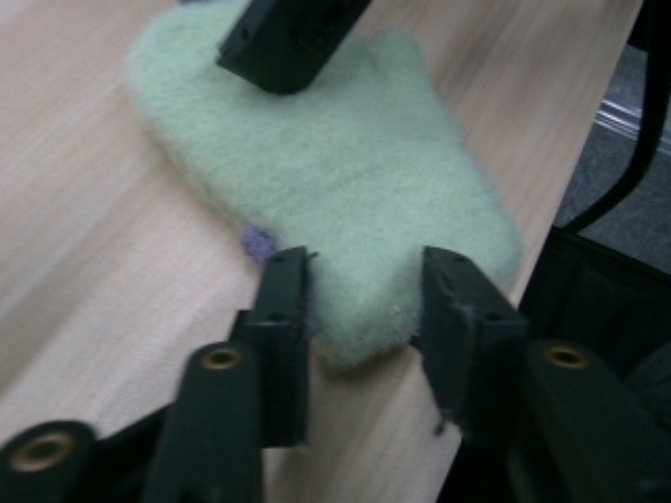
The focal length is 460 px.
Report the point-to-point distance between pixel (185, 179) and the cloth near (374, 265). 6.7 cm.
depth check: the cloth near (374, 265) vs pixel (185, 179), which is farther Pixel (185, 179).
What's the camera's distance to pixel (309, 189)? 11.6 cm.
What is the depth value of pixel (19, 200)? 12.5 cm.
Given 20 cm, is pixel (128, 374) nearer the camera than that? Yep.
